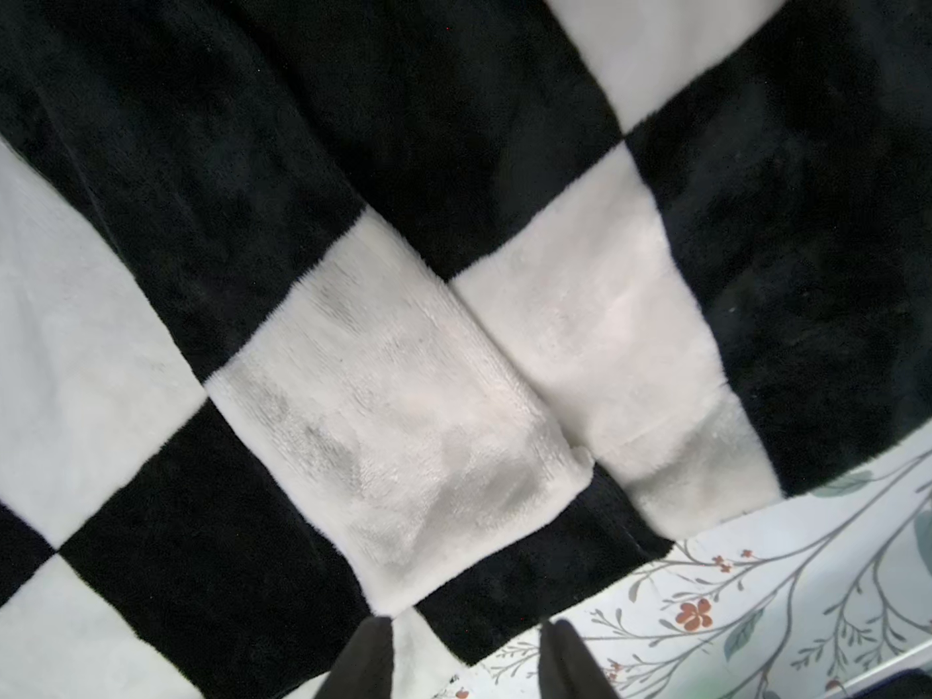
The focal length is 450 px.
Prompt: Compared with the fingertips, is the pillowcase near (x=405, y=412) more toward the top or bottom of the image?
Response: Top.

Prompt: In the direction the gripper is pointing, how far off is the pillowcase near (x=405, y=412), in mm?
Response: 102 mm.

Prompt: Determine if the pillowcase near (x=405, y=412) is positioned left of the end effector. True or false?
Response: True.

